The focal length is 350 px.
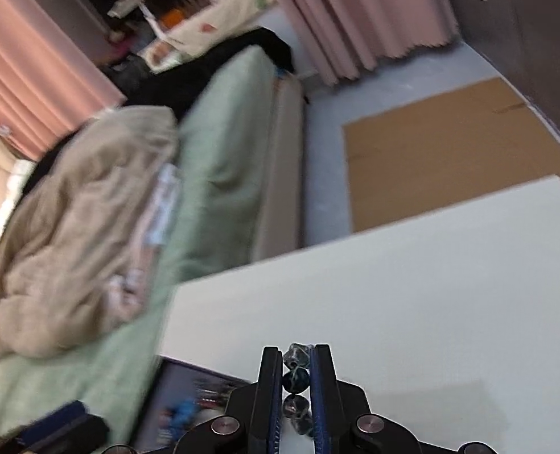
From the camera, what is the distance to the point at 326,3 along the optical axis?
50.18 inches

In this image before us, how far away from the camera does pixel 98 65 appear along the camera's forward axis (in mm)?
2032

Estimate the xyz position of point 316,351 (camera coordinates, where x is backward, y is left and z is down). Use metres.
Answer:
(-0.111, -0.012, 0.041)

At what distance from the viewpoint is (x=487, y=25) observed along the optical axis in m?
0.953

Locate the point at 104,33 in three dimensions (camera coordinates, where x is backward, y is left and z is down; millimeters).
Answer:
(-2139, 1331, -1519)

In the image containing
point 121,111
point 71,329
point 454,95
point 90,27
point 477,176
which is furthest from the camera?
point 90,27

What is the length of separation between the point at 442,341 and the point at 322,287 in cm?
12.1

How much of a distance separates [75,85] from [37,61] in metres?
0.310

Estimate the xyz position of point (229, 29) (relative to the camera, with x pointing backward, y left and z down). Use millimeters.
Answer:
(-1479, 244, -951)

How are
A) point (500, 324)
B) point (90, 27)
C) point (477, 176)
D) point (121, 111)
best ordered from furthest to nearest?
point (90, 27) → point (477, 176) → point (121, 111) → point (500, 324)

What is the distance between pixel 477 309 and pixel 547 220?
98mm

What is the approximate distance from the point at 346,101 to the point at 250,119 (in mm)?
755

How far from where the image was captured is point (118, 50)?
2129mm

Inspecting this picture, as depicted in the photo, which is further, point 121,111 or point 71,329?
point 121,111

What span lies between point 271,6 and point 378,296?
5.125ft

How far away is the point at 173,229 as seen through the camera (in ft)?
1.809

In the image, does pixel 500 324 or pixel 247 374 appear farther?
pixel 247 374

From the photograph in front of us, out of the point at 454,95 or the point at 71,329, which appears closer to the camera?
the point at 71,329

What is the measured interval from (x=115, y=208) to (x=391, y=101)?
1124mm

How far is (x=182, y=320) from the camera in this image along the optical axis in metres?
0.378

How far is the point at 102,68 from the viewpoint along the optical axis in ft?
6.456

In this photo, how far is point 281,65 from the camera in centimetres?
128.4

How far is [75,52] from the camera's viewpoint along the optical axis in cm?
149.4
